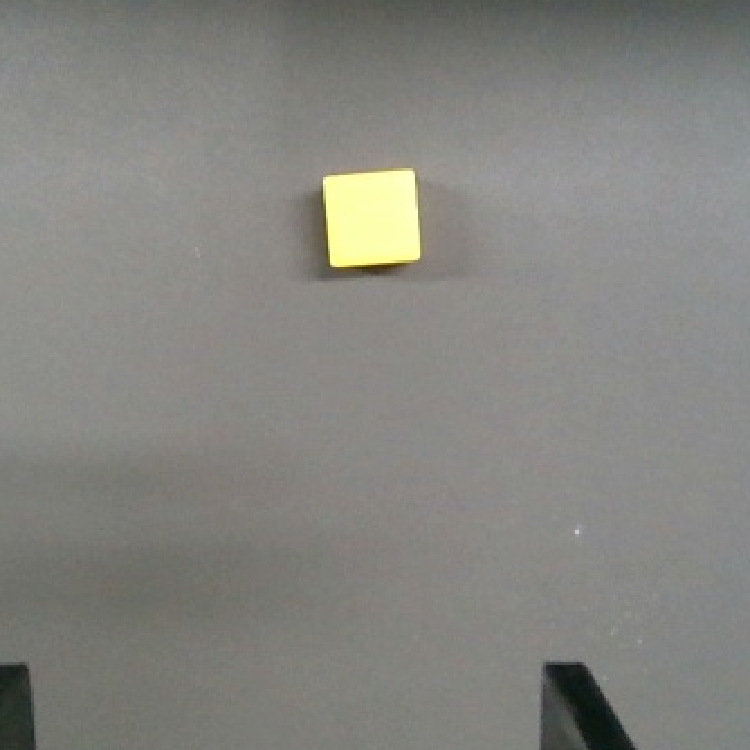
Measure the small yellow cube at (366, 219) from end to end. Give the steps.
Real size ≈ 5.1 cm
Edge pixels: (327, 222), (419, 215)
Apparent size = sqrt((419 - 327)^2 + (222 - 215)^2) = 92 px
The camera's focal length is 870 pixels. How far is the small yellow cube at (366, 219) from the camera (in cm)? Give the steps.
Distance = focal length * real size / apparent size = 870 * 5.1 / 92 = 48.2 cm
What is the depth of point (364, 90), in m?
0.514
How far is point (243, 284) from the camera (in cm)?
53.6
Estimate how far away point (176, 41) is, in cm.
51.3
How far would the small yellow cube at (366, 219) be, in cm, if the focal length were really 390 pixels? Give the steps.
Distance = focal length * real size / apparent size = 390 * 5.1 / 92 = 21.6 cm
